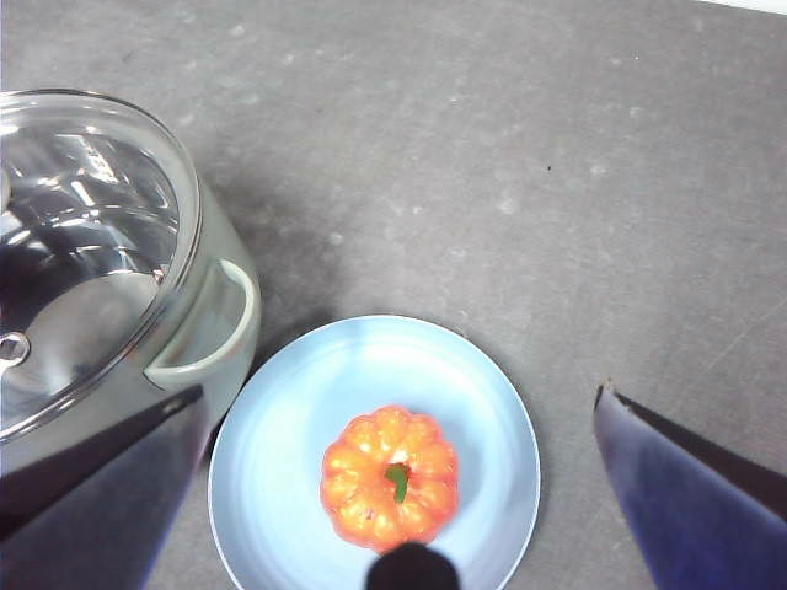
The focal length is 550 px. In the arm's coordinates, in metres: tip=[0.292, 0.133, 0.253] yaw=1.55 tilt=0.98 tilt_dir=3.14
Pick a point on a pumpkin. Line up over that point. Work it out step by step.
Pumpkin: pixel (387, 478)
Where the gripper would land: (405, 566)
Gap right in the picture ≈ -0.010 m
Gap up in the picture ≈ 0.034 m
Picture right, in the arm's axes = (cos(yaw), sin(yaw)) = (cos(1.55), sin(1.55)) = (0.021, 1.000)
Picture up, in the arm's axes = (-sin(yaw), cos(yaw)) = (-1.000, 0.021)
Move = gap right × picture right + gap up × picture up = -0.010 × (0.021, 1.000) + 0.034 × (-1.000, 0.021) = (-0.034, -0.009) m
Target = tip + move = (0.292, 0.133) + (-0.034, -0.009) = (0.258, 0.124) m
Distance to move = √((-0.034)² + (-0.009)²) = 0.035 m
Lined up before the move (within 0.02 m)? 0.035 ≥ 0.02, so no
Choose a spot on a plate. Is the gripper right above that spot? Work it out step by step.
Plate: pixel (308, 405)
Where the gripper would land: (405, 566)
Gap right in the picture ≈ -0.068 m
Gap up in the picture ≈ 0.099 m
Picture right, in the arm's axes = (cos(yaw), sin(yaw)) = (cos(1.55), sin(1.55)) = (0.021, 1.000)
Picture up, in the arm's axes = (-sin(yaw), cos(yaw)) = (-1.000, 0.021)
Move = gap right × picture right + gap up × picture up = -0.068 × (0.021, 1.000) + 0.099 × (-1.000, 0.021) = (-0.100, -0.066) m
Target = tip + move = (0.292, 0.133) + (-0.100, -0.066) = (0.192, 0.067) m
Distance to move = √((-0.100)² + (-0.066)²) = 0.120 m
Lined up (within 0.02 m)? 0.120 ≥ 0.02, so no
